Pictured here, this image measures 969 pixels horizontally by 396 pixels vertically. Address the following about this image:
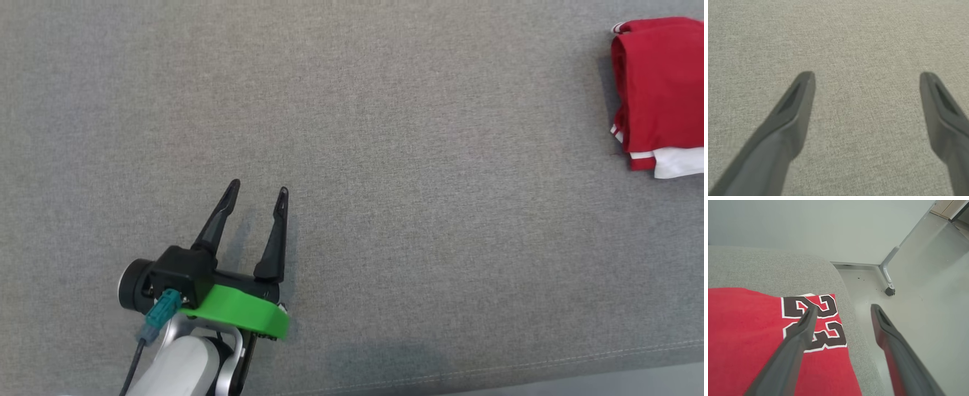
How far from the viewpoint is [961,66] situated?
258 millimetres

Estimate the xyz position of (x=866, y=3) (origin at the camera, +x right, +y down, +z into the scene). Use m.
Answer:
(0.034, -0.117, 0.310)

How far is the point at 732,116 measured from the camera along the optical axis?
19.5cm

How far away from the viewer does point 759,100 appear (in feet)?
0.675

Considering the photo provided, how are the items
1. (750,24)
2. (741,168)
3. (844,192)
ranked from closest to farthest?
(741,168), (844,192), (750,24)

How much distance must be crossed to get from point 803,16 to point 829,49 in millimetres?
60

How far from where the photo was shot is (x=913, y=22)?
11.68 inches

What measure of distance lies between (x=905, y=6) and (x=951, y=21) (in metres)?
0.063

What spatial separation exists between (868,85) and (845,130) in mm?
50

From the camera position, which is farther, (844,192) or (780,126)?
(844,192)

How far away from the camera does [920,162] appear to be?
0.190 m

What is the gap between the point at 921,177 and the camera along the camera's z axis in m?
0.184

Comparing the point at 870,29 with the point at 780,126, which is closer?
the point at 780,126

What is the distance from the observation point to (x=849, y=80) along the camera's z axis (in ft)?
0.748

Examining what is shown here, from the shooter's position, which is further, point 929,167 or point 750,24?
point 750,24

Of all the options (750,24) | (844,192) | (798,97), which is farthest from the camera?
(750,24)

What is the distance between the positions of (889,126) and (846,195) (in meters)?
0.061

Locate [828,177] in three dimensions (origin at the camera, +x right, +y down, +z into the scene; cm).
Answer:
(-0.6, 5.1, 17.8)

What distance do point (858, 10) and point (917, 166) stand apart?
0.631ft

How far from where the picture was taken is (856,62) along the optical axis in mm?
243

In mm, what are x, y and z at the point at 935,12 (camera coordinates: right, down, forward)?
(127, -112, 321)

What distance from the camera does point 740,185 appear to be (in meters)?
0.070

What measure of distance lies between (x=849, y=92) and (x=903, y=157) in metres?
0.068
